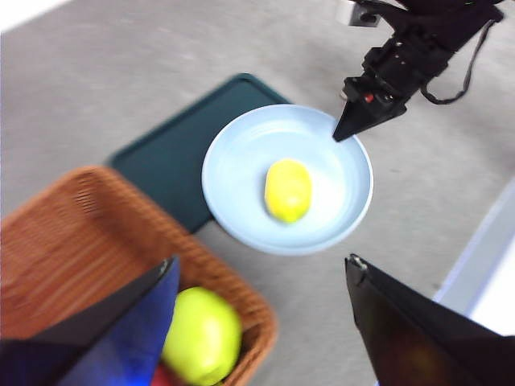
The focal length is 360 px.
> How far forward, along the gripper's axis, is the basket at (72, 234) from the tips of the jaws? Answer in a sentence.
The gripper's remaining advance to be level with the basket at (72, 234) is 275 millimeters.
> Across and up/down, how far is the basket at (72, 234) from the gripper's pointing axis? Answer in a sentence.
To center the basket at (72, 234) on the tool axis, the gripper moves 226 millimeters left and 126 millimeters down.
